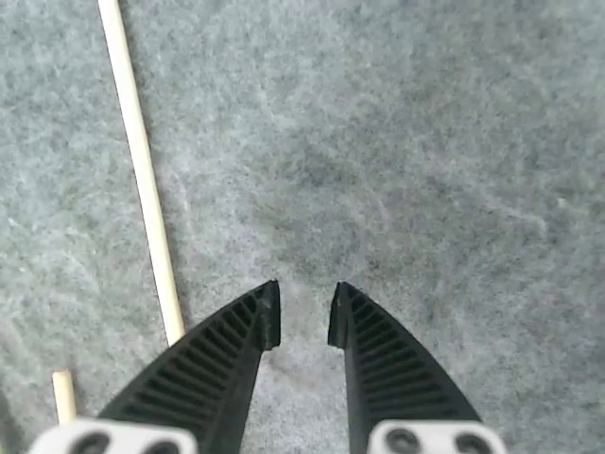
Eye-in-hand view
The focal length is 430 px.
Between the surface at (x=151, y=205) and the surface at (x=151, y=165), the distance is 0.013 meters.
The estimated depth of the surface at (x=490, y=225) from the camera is 0.125 meters.
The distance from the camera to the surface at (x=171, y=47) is 0.140 meters.
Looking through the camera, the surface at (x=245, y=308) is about 0.112 meters away.
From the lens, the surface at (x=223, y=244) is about 0.145 meters away.
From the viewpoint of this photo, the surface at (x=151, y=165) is 0.145 meters away.
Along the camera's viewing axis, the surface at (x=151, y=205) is 0.146 meters out.
